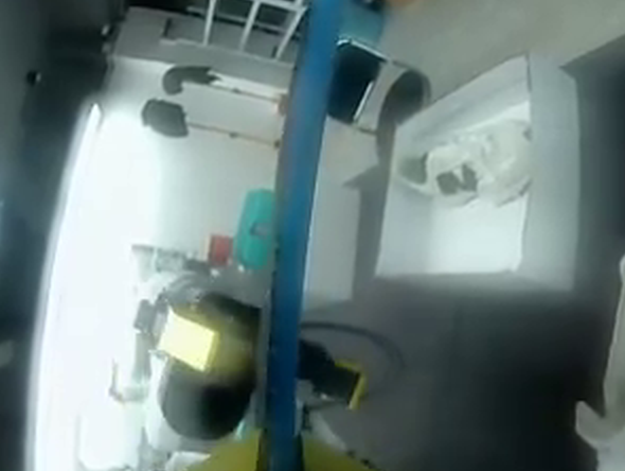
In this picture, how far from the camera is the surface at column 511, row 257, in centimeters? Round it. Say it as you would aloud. sixty centimetres
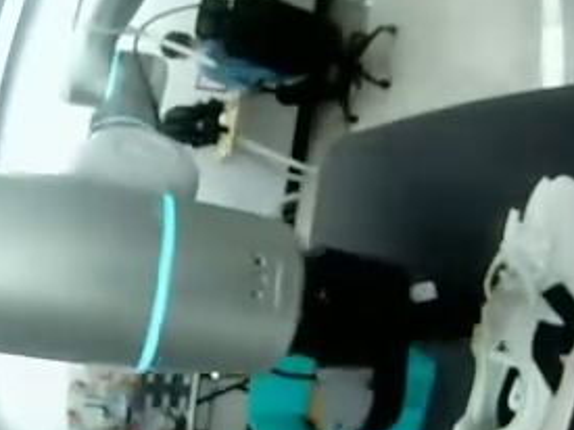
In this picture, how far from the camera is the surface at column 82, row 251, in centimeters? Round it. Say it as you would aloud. eighteen centimetres
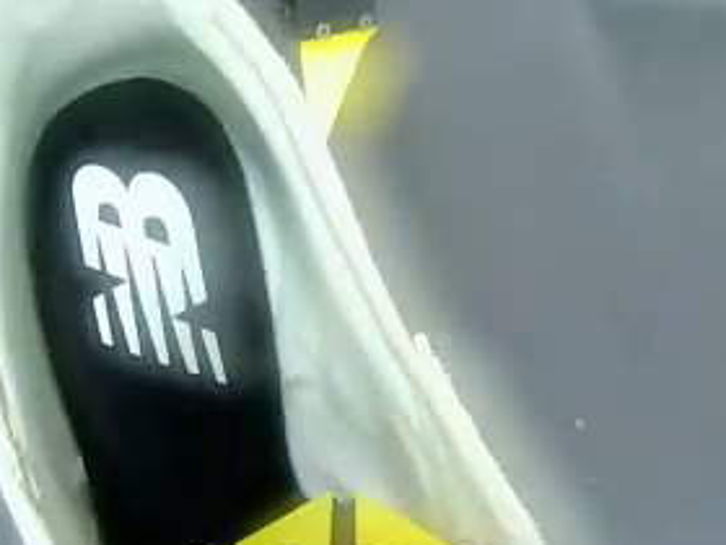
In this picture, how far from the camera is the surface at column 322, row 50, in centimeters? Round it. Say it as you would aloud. thirteen centimetres
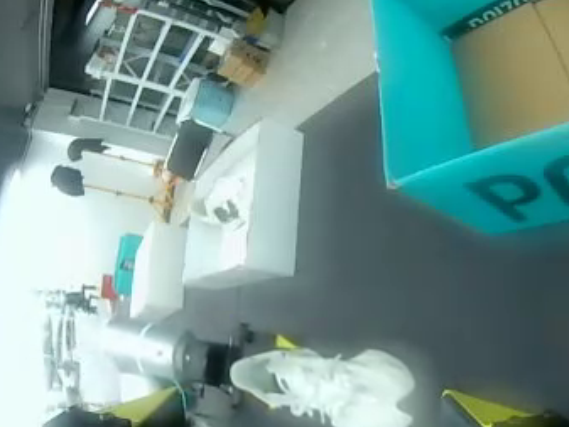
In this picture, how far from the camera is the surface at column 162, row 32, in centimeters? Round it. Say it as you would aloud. two hundred ninety-eight centimetres
